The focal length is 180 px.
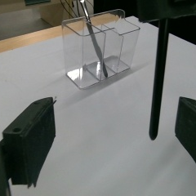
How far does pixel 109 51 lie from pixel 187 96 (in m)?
0.16

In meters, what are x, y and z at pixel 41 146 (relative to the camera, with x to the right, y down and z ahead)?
(-0.027, 0.023, 0.083)

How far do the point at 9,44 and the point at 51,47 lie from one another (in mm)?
122

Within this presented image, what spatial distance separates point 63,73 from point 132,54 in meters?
0.14

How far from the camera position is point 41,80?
0.32 metres

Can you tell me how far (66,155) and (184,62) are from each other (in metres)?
0.33

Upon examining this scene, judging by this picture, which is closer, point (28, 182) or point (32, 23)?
point (28, 182)

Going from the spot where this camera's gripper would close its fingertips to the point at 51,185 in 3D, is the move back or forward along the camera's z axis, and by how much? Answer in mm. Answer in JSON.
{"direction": "forward", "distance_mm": 84}

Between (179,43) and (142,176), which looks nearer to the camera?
(142,176)

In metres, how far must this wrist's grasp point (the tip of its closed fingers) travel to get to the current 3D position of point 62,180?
0.14

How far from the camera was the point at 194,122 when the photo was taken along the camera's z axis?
83 millimetres

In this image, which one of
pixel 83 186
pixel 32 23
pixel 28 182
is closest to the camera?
pixel 28 182

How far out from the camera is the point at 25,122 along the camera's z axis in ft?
0.24

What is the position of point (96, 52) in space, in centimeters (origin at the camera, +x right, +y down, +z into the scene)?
(-0.2, -7.1, 27.7)

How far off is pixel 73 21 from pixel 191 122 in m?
0.26

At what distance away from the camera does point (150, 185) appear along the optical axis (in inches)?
8.12

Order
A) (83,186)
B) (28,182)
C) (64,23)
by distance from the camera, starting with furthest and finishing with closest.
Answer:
(64,23) → (83,186) → (28,182)

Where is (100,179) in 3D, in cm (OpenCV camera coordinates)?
(0.3, 9.5, 20.7)

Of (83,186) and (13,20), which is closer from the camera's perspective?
(83,186)

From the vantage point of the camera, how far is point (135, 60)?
39.4 cm

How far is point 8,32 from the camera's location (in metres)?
1.66

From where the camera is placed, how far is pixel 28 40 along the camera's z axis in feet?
1.52

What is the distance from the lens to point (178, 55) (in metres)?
0.42

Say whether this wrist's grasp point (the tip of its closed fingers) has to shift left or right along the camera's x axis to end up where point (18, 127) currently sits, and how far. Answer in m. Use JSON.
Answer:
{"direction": "left", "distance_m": 0.041}

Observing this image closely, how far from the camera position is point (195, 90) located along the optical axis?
0.33m

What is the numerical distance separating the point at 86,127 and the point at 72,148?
39mm

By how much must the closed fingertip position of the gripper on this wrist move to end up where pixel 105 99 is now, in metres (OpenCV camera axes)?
(0.002, -0.004, 0.186)
